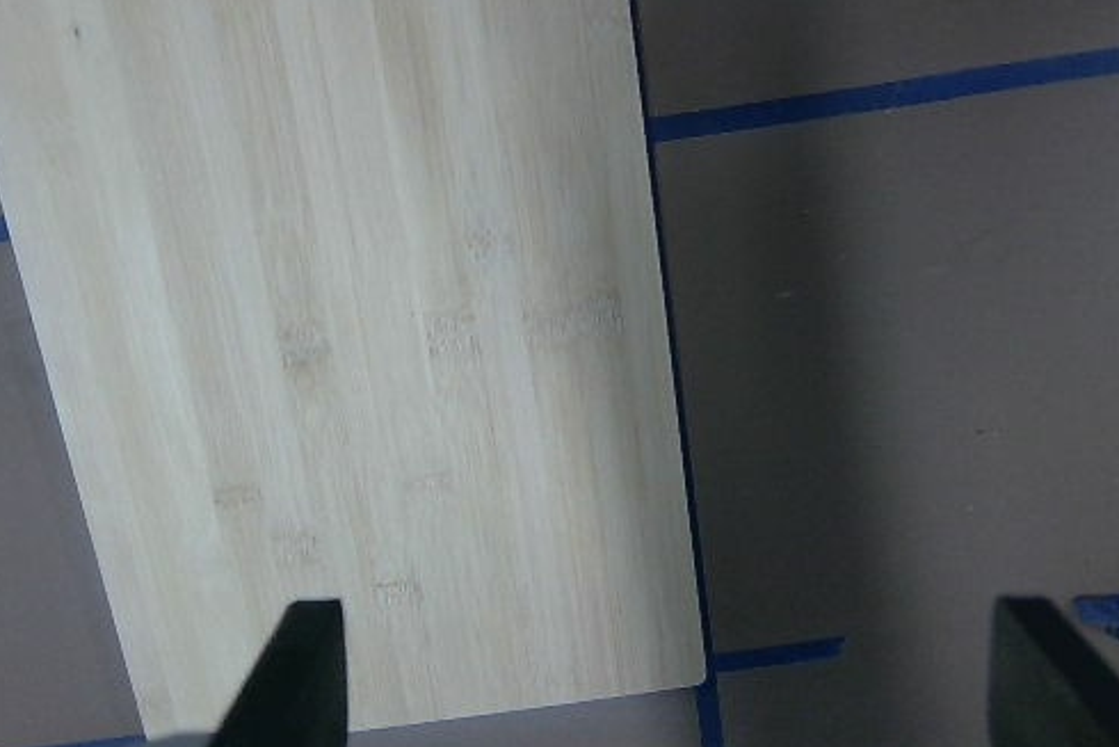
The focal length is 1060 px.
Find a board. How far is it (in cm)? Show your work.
Pixel: (325, 188)
Edge pixels: (46, 360), (657, 278)
Size in the image = sqrt((657 - 46)**2 + (360 - 278)**2) = 616 px
Actual size ~ 23.9 cm
Depth = focal length * actual size / size in the image = 1060 * 23.9 / 616 = 41.1 cm
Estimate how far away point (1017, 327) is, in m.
0.428
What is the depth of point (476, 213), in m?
0.401
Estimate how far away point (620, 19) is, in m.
0.386
